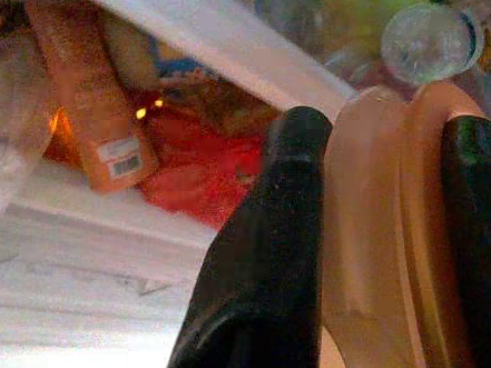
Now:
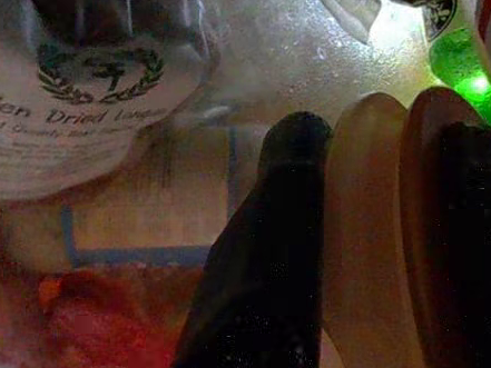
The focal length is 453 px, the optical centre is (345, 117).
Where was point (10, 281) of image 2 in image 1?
[123, 88]
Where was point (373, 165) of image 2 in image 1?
on the gripper
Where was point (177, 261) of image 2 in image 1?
hidden
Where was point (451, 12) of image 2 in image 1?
out of view
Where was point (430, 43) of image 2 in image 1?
out of view
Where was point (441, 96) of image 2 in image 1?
on the gripper
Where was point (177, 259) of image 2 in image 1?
hidden
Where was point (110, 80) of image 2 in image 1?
out of view
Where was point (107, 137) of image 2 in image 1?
out of view
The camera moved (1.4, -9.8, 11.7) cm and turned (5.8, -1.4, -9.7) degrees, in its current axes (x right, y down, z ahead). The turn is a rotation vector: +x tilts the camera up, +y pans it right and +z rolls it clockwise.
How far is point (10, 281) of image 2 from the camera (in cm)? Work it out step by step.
In image 1: (123, 88)
Lens distortion: small
With the camera's turn undone = (123, 88) rotated by (-5.8, 1.4, 9.7) degrees = (142, 98)
Disparity in y = 98 - 281 = -183 px
Pixels from centre = 98 - 117 = -19 px
Depth = (focal length × move down - pixels from centre × move ahead) / disparity = (453 × (-9.8) - (-19) × 11.7) / (-183) = (-4439.4 - (-222.3)) / (-183) = -4217.1 / (-183) = 23.0 cm
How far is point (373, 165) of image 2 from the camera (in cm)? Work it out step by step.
In image 1: it moves with the camera, so can't triangulate
Depth by eye ≈ 8.0 cm
